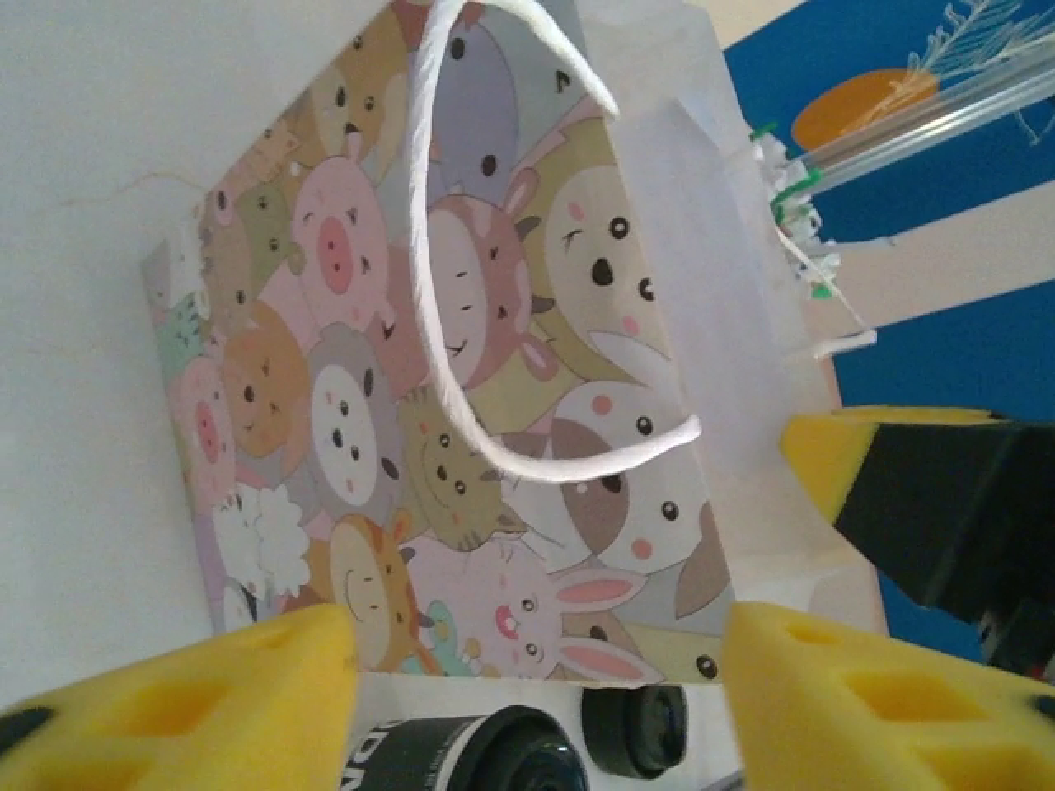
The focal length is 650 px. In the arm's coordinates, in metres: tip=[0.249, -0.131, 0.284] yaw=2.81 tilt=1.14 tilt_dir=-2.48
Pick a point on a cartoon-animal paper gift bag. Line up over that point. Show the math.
Cartoon-animal paper gift bag: pixel (338, 490)
Going straight down, the gripper lands at: (23, 667)
Offset right in the image ~ 0.050 m
Offset up in the image ~ 0.058 m
Image right, in the arm's axes = (cos(yaw), sin(yaw)) = (cos(2.81), sin(2.81)) = (-0.946, 0.326)
Image up, in the arm's axes = (-sin(yaw), cos(yaw)) = (-0.326, -0.946)
Move = offset right * image right + offset up * image up = 0.050 * (-0.946, 0.326) + 0.058 * (-0.326, -0.946) = (-0.066, -0.039) m
Target = tip + move = (0.249, -0.131) + (-0.066, -0.039) = (0.183, -0.170) m
Length of the move = sqrt((-0.066)**2 + (-0.039)**2) = 0.077 m
Lined up before the move (within 0.02 m)? 0.077 >= 0.02, so no
